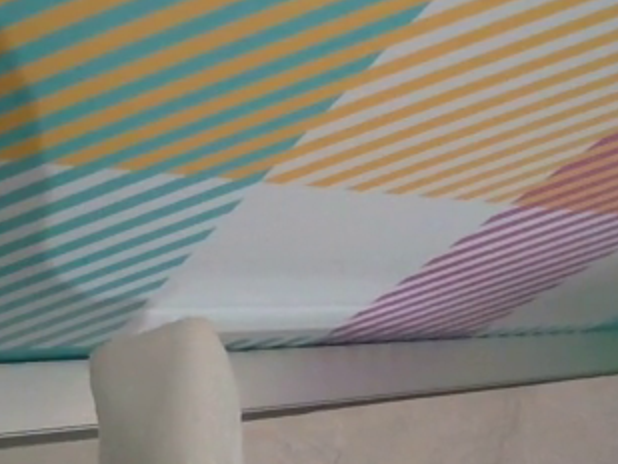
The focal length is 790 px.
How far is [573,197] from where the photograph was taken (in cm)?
24.0

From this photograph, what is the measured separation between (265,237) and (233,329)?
5.9cm

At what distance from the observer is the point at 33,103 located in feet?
0.410

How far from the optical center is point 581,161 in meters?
0.218

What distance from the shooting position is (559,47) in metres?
0.164

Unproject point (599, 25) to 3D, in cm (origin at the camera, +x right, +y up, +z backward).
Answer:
(5.5, 4.0, -16.2)

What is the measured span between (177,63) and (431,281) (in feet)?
0.518

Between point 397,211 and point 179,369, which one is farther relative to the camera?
point 397,211

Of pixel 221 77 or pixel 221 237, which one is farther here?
pixel 221 237

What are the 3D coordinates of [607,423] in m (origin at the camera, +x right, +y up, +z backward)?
(0.121, -0.079, -0.341)

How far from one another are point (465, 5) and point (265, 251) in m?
0.086

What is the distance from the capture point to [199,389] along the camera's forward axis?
0.102 metres

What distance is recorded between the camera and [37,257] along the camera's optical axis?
0.554 feet

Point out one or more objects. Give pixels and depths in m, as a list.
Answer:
- white cloth (163, 411): 0.100 m

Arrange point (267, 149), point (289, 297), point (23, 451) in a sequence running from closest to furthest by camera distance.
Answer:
point (267, 149) → point (23, 451) → point (289, 297)

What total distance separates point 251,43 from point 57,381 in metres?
0.129

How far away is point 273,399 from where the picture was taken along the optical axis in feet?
0.834

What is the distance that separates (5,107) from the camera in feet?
0.404
